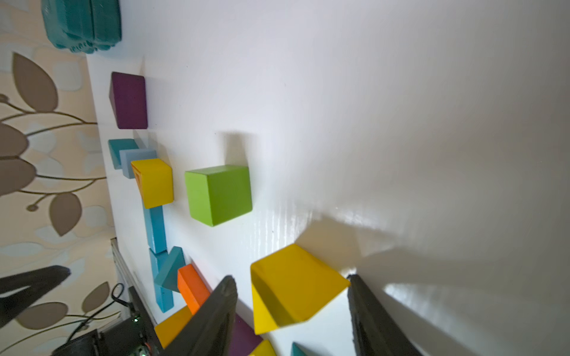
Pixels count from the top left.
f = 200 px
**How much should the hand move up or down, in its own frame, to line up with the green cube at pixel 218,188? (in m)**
0.029 m up.

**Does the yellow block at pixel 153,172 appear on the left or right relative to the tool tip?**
Left.

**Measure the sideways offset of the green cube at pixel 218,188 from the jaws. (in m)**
0.041 m left.

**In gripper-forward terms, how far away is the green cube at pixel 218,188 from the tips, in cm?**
3.7 cm.

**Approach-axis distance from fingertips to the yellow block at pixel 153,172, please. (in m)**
0.120 m.

